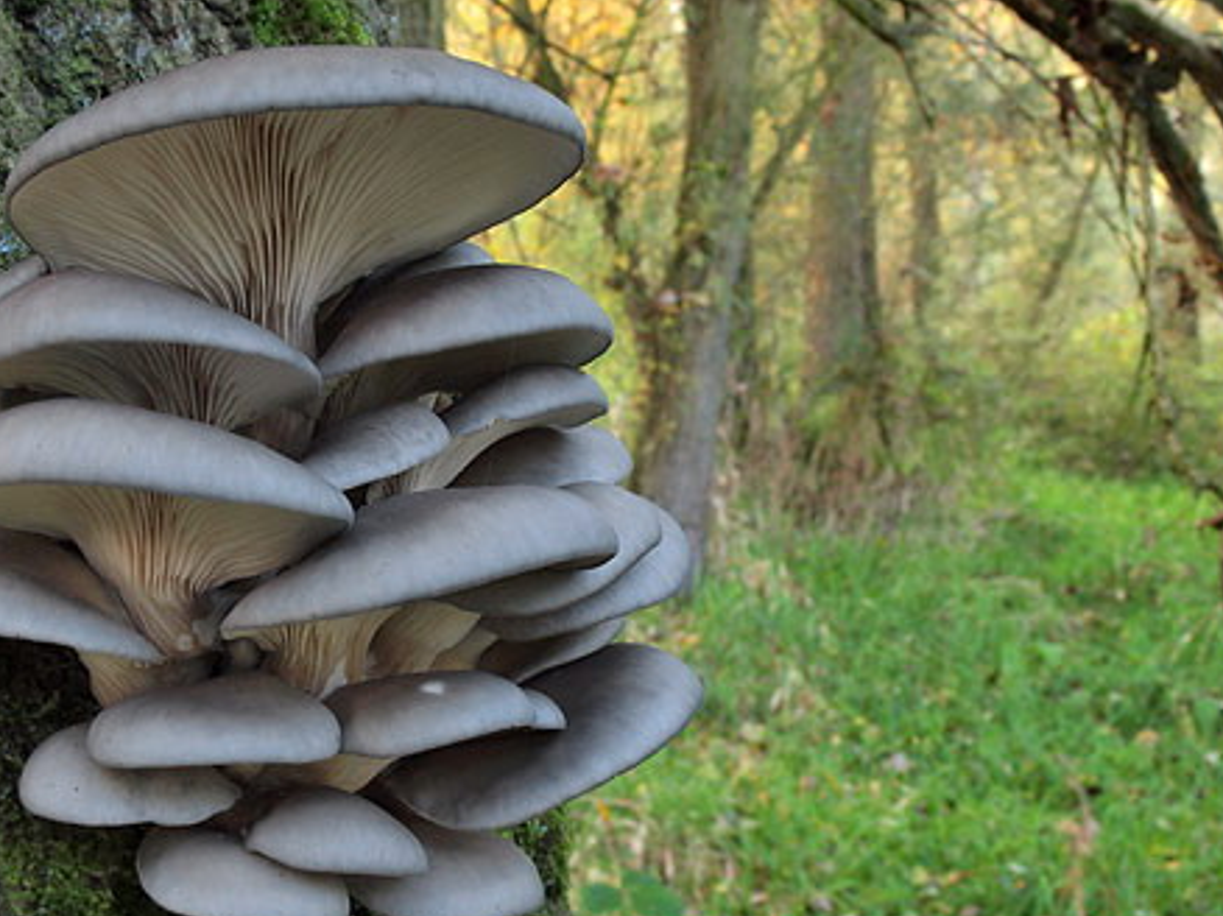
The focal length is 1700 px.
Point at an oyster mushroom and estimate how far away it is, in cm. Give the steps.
Position in the image: (291, 171)
Edges: (12, 210), (582, 132)
Apparent size = sqrt((582 - 12)**2 + (210 - 132)**2) = 575 px
Actual size ~ 12.5 cm
Depth = focal length * actual size / apparent size = 1700 * 12.5 / 575 = 37.0 cm
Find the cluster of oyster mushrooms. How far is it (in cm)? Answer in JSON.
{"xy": [297, 492], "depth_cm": 34.6}
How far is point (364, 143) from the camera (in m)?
0.37
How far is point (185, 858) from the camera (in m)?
0.36
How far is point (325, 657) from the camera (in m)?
0.39
